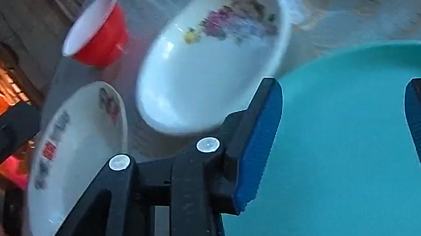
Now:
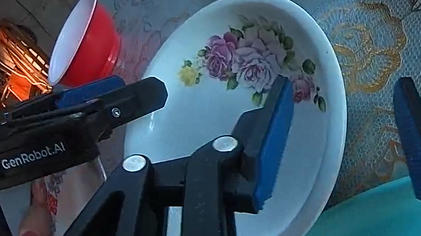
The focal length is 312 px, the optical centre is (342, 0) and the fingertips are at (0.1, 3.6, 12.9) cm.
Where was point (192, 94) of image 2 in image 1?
[193, 50]
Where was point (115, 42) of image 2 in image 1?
[123, 33]
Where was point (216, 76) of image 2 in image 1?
[211, 35]
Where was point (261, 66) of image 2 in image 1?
[241, 24]
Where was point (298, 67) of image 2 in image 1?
[265, 19]
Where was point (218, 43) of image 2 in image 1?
[214, 15]
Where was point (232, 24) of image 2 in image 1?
[224, 2]
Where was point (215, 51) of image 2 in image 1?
[211, 21]
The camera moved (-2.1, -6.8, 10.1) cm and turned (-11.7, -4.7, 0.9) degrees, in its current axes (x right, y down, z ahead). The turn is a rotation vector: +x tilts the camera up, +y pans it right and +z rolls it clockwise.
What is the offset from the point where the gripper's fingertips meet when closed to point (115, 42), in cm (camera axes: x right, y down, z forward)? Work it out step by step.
Same point in image 1: (123, 33)
Lens distortion: large, but it mostly cancels out here
Without the rotation = (123, 33) rotated by (11.7, 4.7, -0.9) degrees = (160, -28)
Shift in y = -28 − 42 = -70 px
Pixels from centre = -28 − 0 = -28 px
Depth = (focal length × move down − pixels from centre × move ahead) ÷ shift = (312 × (-6.8) − (-28) × 10.1) ÷ (-70) = (-2121.6 − (-282.8)) ÷ (-70) = -1838.8 ÷ (-70) = 26.3 cm
Right of the camera ≈ -24.0 cm
Down from the camera ≈ 4.4 cm
From the fingertips = (right, down, depth) − fingertips = (-24.0, 4.4, 26.3) − (0.1, 3.6, 12.9) = (-24.1, 0.8, 13.4) cm
Would closing now pinch that exact spot? no
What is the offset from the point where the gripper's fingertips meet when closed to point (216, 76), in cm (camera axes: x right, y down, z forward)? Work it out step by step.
Same point in image 1: (211, 35)
Lens distortion: large, but it mostly cancels out here
Without the rotation = (211, 35) rotated by (11.7, 4.7, -0.9) degrees = (241, -27)
Shift in y = -27 − 76 = -103 px
Pixels from centre = -27 − 0 = -27 px
Depth = (focal length × move down − pixels from centre × move ahead) ÷ shift = (312 × (-6.8) − (-27) × 10.1) ÷ (-103) = (-2121.6 − (-272.7)) ÷ (-103) = -1848.9 ÷ (-103) = 18.0 cm
Right of the camera ≈ -7.9 cm
Down from the camera ≈ 4.7 cm
From the fingertips = (right, down, depth) − fingertips = (-7.9, 4.7, 18.0) − (0.1, 3.6, 12.9) = (-8.0, 1.1, 5.1) cm
Would closing now pinch that exact spot? no
